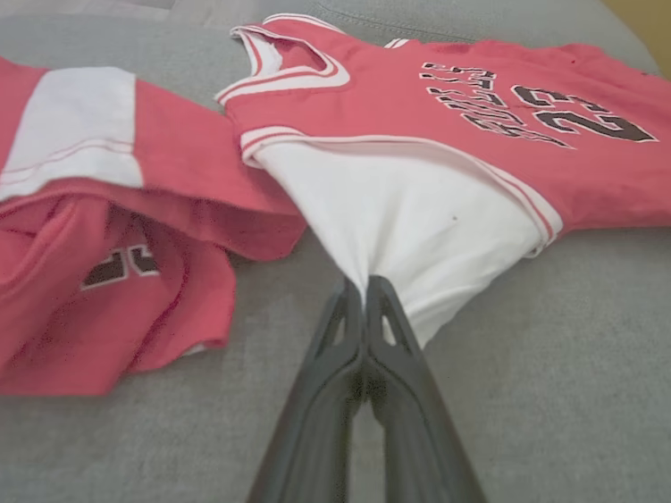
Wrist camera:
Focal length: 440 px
Between the surface at (146, 440) and the surface at (287, 270), the one closer to the camera is the surface at (146, 440).
Seen from the camera, the surface at (474, 403) lies at a depth of sixteen centimetres.
Measured from the camera, the surface at (550, 347) is eighteen centimetres away.
When the surface at (602, 107) and the surface at (371, 455) are compared by distance to the camera, the closer is the surface at (371, 455).
The depth of the surface at (655, 62) is sixty-three centimetres.
Measured in 3D, the distance from the surface at (371, 455) to the surface at (550, 347) is nine centimetres.
The real-world distance between the surface at (474, 403) and the surface at (287, 270) is approximately nine centimetres.
